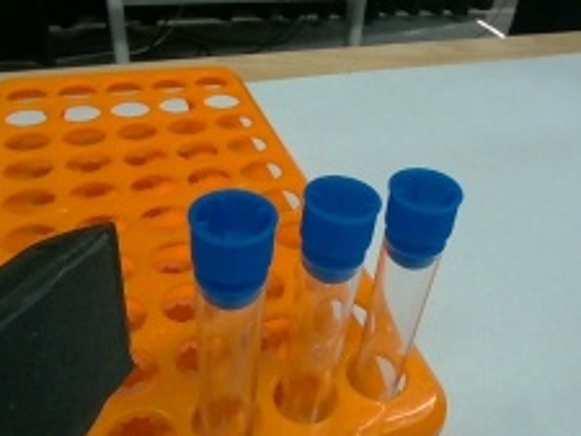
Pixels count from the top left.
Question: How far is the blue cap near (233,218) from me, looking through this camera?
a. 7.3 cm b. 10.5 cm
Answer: b. 10.5 cm

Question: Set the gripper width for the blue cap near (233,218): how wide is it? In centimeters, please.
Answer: 1.4 cm

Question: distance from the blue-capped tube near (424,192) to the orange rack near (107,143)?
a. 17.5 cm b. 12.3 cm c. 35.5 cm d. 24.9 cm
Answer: a. 17.5 cm

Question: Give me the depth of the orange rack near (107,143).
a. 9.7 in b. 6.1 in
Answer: a. 9.7 in

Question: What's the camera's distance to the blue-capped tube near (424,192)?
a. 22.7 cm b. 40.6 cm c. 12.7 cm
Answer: c. 12.7 cm

